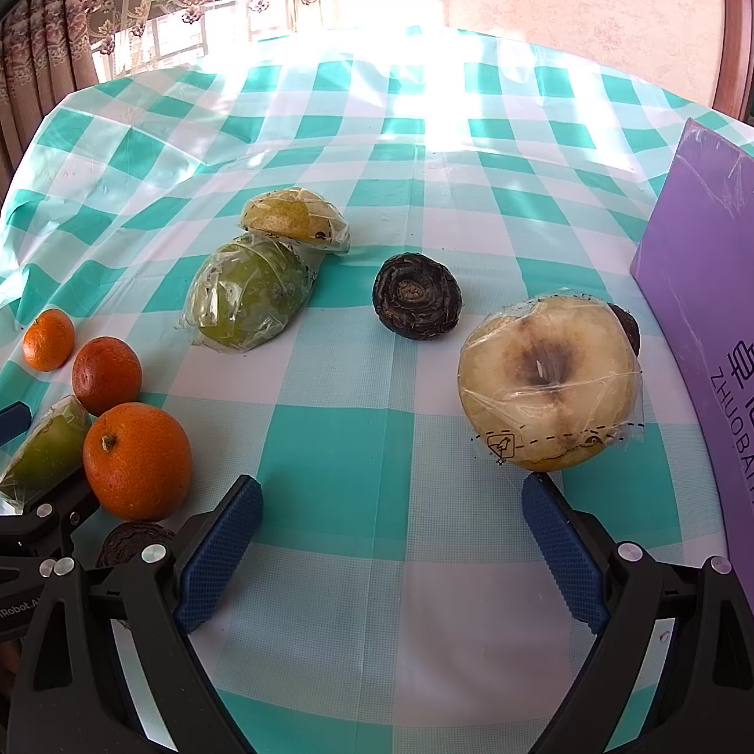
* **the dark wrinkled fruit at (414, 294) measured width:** 4 cm
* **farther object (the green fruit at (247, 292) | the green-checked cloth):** The green fruit
